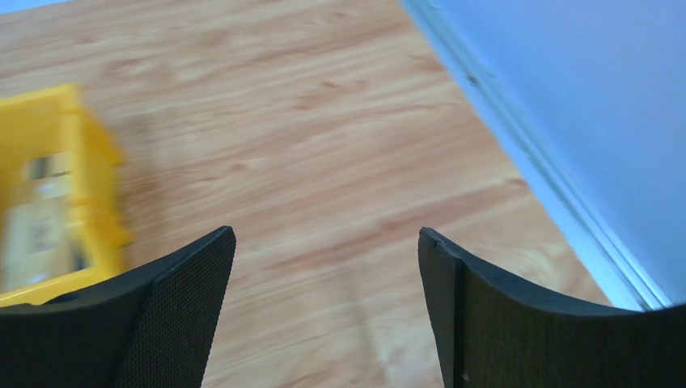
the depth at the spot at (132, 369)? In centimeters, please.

7.7 centimeters

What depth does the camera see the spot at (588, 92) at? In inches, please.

13.5 inches

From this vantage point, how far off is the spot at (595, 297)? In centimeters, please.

29.1 centimeters

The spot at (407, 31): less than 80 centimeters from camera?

Yes

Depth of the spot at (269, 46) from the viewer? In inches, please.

16.7 inches

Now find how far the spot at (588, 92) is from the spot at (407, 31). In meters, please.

0.215 meters

